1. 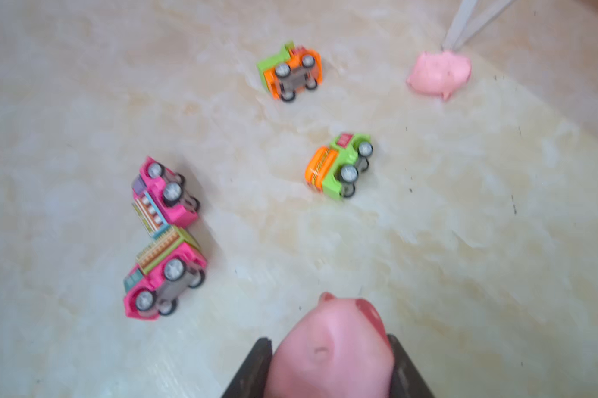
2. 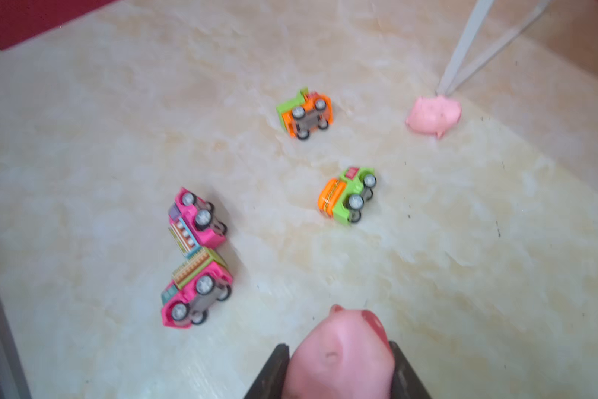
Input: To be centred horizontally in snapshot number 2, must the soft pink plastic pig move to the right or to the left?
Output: left
